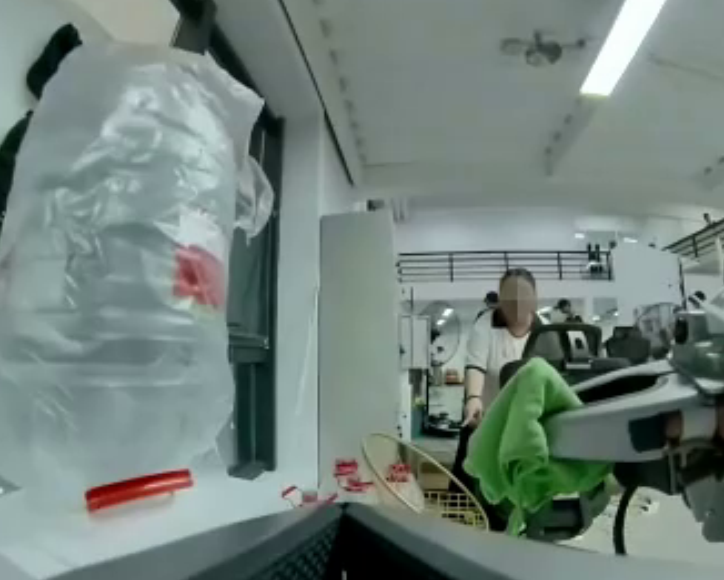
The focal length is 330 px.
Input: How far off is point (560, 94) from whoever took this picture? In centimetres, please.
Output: 228.5
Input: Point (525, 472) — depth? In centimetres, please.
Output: 15.9
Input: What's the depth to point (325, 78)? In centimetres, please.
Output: 205.0
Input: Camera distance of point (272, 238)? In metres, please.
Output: 1.911
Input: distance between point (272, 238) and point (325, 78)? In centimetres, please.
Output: 113.6
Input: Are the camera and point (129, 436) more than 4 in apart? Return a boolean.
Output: True
